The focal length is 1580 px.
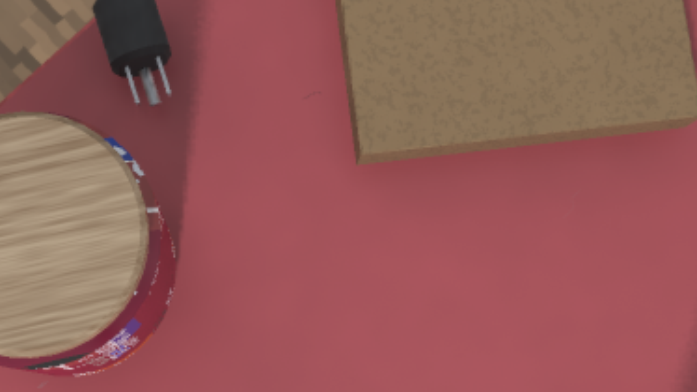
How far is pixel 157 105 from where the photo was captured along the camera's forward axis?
623 mm

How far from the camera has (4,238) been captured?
1.594 feet

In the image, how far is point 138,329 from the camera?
1.809 ft

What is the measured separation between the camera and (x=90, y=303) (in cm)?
48.5

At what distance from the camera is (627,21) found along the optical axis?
62.4cm

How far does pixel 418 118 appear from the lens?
613mm

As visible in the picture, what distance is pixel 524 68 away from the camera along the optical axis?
24.35 inches

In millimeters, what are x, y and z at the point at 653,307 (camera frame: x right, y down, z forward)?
(120, 44, 637)

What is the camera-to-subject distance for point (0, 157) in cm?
48.9

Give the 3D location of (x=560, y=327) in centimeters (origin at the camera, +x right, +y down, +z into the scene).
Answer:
(8.3, 5.2, 63.4)

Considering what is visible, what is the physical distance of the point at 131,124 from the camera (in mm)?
633
